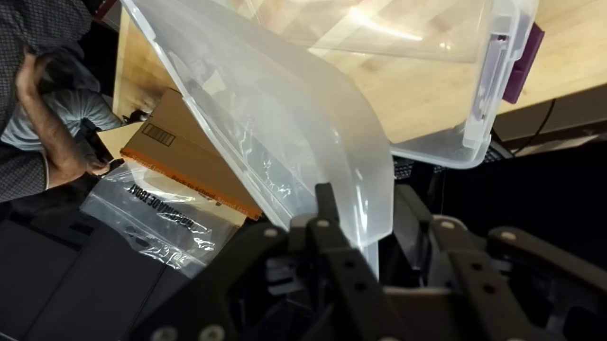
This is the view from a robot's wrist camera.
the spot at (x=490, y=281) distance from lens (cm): 9.0
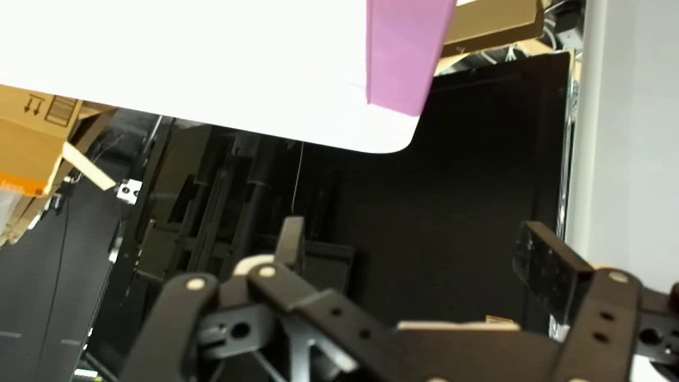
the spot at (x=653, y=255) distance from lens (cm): 84.9
